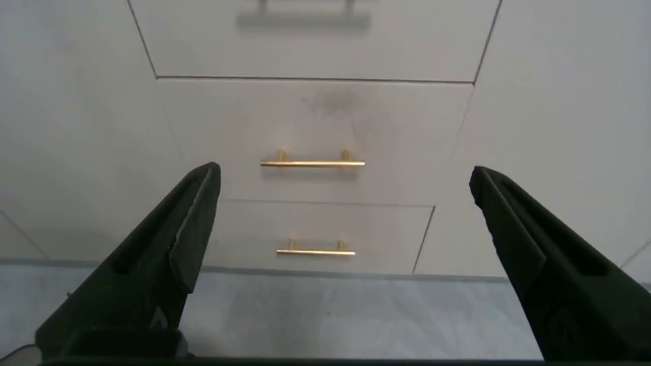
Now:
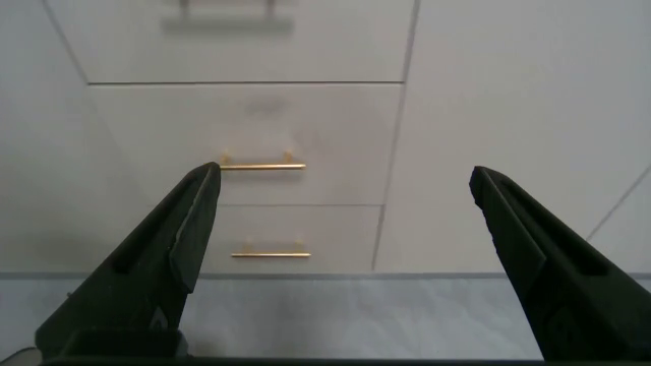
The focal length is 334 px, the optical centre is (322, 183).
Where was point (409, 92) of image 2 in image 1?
[477, 93]
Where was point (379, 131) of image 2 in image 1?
[442, 132]
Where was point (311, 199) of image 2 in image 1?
[362, 198]
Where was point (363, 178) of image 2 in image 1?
[418, 178]
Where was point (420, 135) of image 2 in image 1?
[483, 137]
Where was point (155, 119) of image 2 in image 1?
[218, 114]
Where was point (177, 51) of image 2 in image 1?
[250, 46]
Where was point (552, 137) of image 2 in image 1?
[620, 142]
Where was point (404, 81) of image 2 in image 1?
[474, 82]
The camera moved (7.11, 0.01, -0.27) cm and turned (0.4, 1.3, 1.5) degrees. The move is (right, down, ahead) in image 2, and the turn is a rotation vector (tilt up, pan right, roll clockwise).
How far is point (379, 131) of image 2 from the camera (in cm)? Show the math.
Match in image 1: (442, 132)
Lens distortion: small
With the camera's turn undone = (442, 132) rotated by (-0.4, -1.3, -1.5) degrees = (432, 132)
Disparity in x = 432 - 379 = 53 px
Pixels from centre = 432 - 322 = 110 px
Depth = (focal length · move right - pixels from centre · move ahead) / disparity = (334 · 7.11 - 110 · (-0.27)) / 53 = (2374.74 - (-29.7)) / 53 = 2404.44 / 53 = 45.4 cm
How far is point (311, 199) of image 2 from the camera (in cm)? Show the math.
Match in image 1: (362, 198)
Lens distortion: small
With the camera's turn undone = (362, 198) rotated by (-0.4, -1.3, -1.5) degrees = (355, 199)
Disparity in x = 355 - 311 = 44 px
Pixels from centre = 355 - 322 = 33 px
Depth = (focal length · move right - pixels from centre · move ahead) / disparity = (334 · 7.11 - 33 · (-0.27)) / 44 = (2374.74 - (-8.91)) / 44 = 2383.65 / 44 = 54.2 cm
